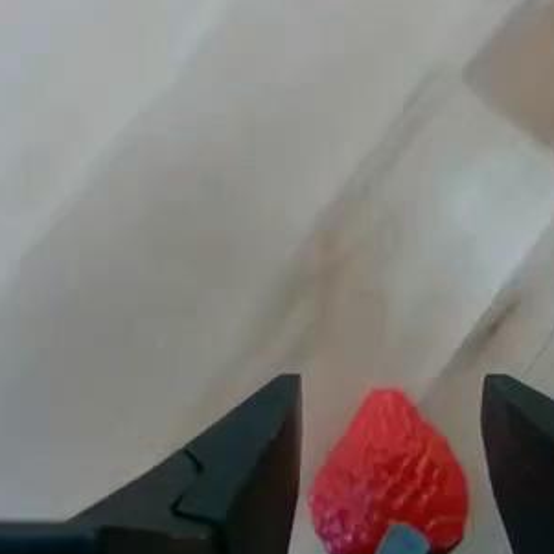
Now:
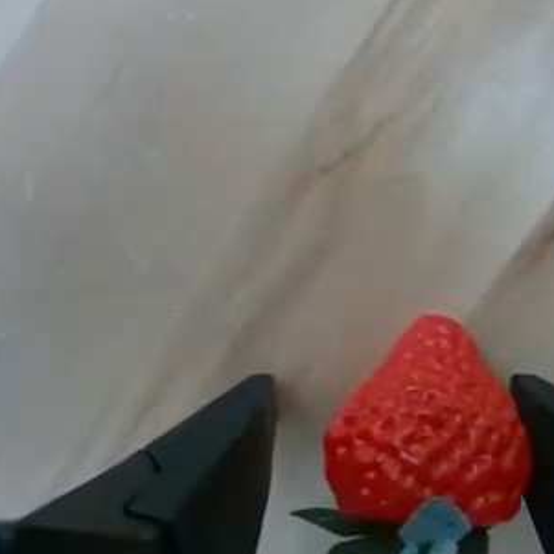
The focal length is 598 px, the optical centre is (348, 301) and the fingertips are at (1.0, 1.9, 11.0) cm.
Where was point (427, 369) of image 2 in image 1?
[378, 431]
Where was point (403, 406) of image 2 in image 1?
[363, 461]
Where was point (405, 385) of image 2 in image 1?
[364, 445]
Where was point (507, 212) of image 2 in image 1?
[452, 314]
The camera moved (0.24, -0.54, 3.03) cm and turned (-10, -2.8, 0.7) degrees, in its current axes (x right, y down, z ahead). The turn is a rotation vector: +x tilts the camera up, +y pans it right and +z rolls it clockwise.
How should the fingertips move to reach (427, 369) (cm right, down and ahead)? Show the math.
In image 1: (378, 431)
Lens distortion: small
Without the rotation = (378, 431) rotated by (10, 2.8, -0.7) degrees = (407, 324)
Disparity in y = 324 - 369 = -45 px
Pixels from centre = 324 - 301 = 23 px
Depth = (focal length * move down - pixels from centre * move ahead) / disparity = (598 * (-0.54) - 23 * 3.03) / (-45) = (-322.92 - 69.69) / (-45) = -392.61 / (-45) = 8.7 cm
Right of the camera = (x - centre x) * depth / focal length = (427 - 348) * 8.7 / 598 = 1.1 cm
Down from the camera = (y - centre y) * depth / focal length = (369 - 301) * 8.7 / 598 = 1.0 cm
Offset = (right, down, depth) - fingertips = (1.1, 1.0, 8.7) - (1.0, 1.9, 11.0) = (0.1, -0.9, -2.3) cm
Between the fingers? maybe
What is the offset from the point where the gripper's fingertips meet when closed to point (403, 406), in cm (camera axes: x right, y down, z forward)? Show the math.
In image 1: (363, 461)
Lens distortion: small
Without the rotation = (363, 461) rotated by (10, 2.8, -0.7) degrees = (393, 353)
Disparity in y = 353 - 406 = -53 px
Pixels from centre = 353 - 301 = 52 px
Depth = (focal length * move down - pixels from centre * move ahead) / disparity = (598 * (-0.54) - 52 * 3.03) / (-53) = (-322.92 - 157.56) / (-53) = -480.48 / (-53) = 9.1 cm
Right of the camera = (x - centre x) * depth / focal length = (403 - 348) * 9.1 / 598 = 0.8 cm
Down from the camera = (y - centre y) * depth / focal length = (406 - 301) * 9.1 / 598 = 1.6 cm
Offset = (right, down, depth) - fingertips = (0.8, 1.6, 9.1) - (1.0, 1.9, 11.0) = (-0.2, -0.3, -1.9) cm
Between the fingers? yes
